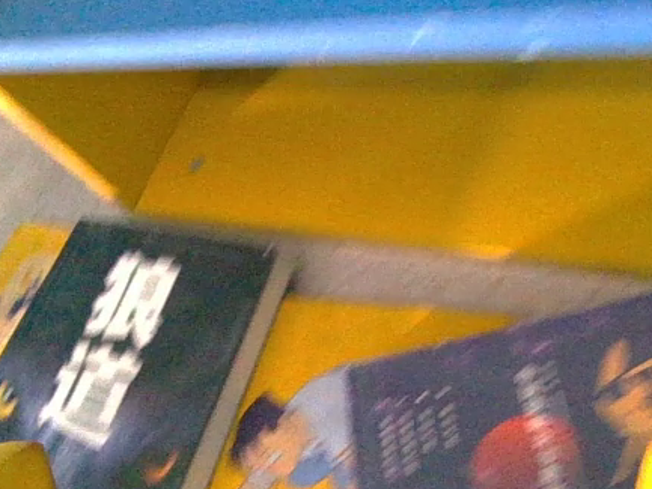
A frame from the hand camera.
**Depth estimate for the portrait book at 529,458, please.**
198 mm or so.

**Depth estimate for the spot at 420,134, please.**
313 mm or so.

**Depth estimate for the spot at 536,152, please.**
282 mm or so.

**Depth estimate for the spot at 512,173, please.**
282 mm or so.

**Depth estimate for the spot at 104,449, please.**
264 mm or so.

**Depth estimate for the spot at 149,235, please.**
318 mm or so.

